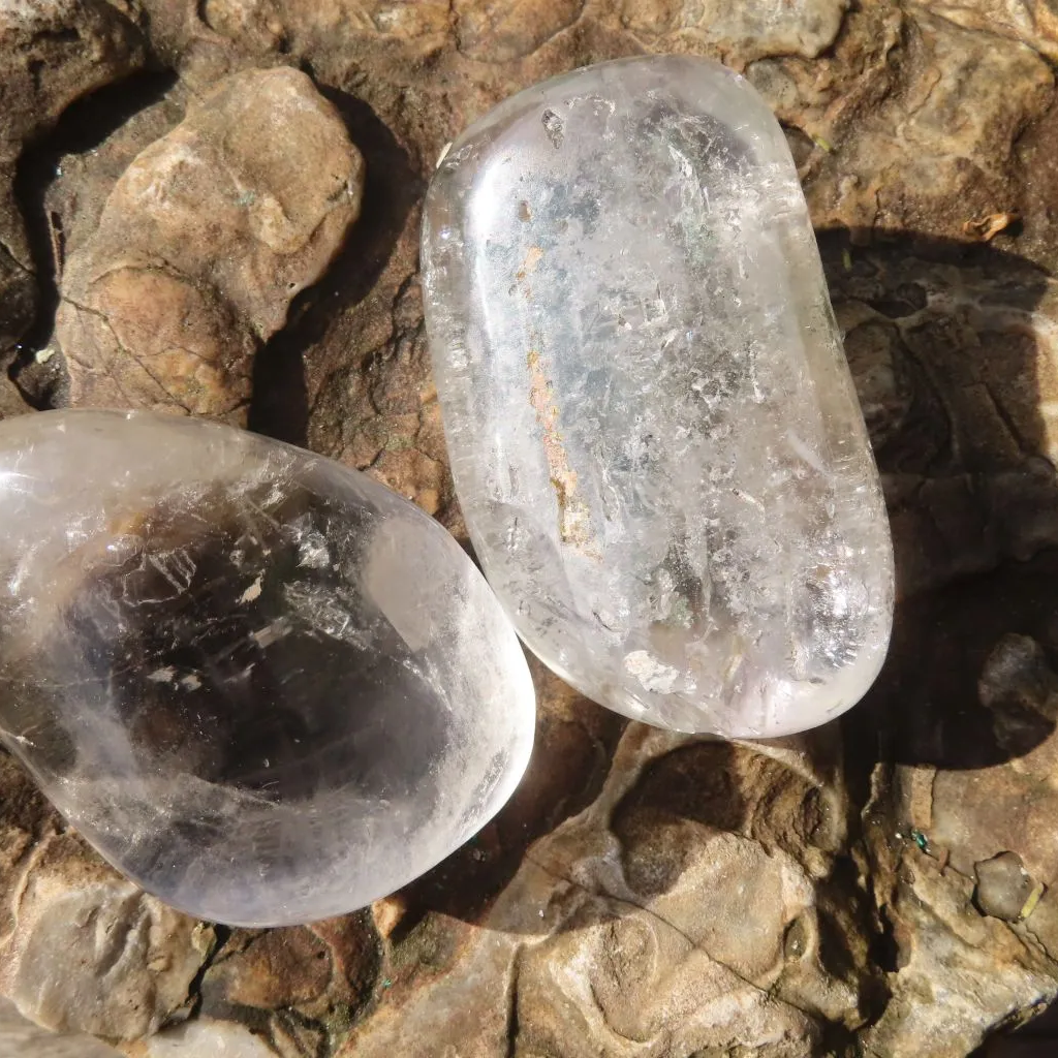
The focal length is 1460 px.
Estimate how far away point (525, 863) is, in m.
0.08
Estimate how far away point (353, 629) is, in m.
0.07
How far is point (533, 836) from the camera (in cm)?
8.0
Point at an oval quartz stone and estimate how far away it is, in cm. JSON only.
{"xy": [654, 401], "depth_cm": 7.5}
